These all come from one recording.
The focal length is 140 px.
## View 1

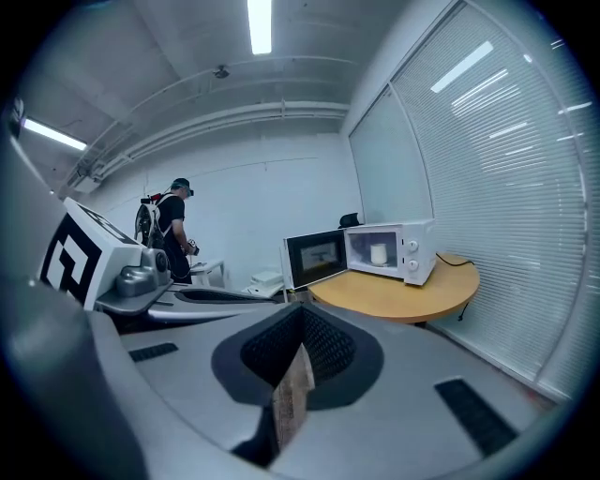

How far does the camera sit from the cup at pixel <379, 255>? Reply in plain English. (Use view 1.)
The distance from the camera to the cup at pixel <379, 255> is 0.68 metres.
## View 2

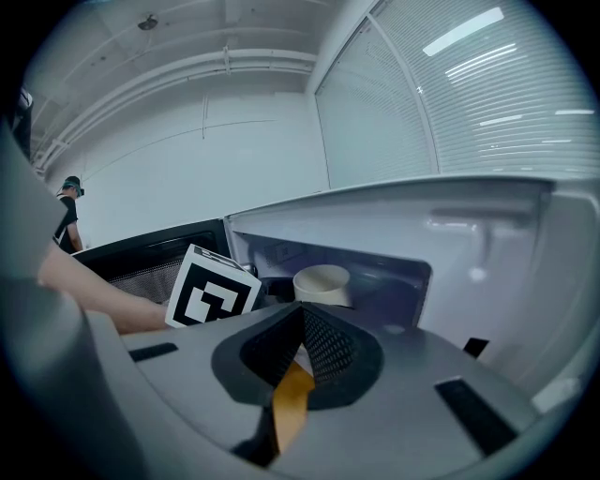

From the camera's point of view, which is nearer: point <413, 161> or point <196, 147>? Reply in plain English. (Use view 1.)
Measured from the camera, the closer of point <413, 161> and point <196, 147> is point <413, 161>.
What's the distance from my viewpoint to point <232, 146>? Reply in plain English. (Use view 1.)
The distance from the camera to point <232, 146> is 2.10 metres.
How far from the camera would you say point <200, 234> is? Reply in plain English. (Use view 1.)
Point <200, 234> lies at roughly 2.09 metres from the camera.
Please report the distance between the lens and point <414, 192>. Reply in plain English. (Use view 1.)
From the lens, point <414, 192> is about 1.09 metres away.
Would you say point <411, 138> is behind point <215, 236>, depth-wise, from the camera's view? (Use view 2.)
yes
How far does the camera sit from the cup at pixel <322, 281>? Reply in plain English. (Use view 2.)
The distance from the camera to the cup at pixel <322, 281> is 0.23 metres.
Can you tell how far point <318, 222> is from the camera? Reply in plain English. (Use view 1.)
Relative to the camera, point <318, 222> sits at a depth of 2.27 metres.
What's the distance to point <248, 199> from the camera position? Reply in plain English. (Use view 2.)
Measured from the camera, point <248, 199> is 1.60 metres away.
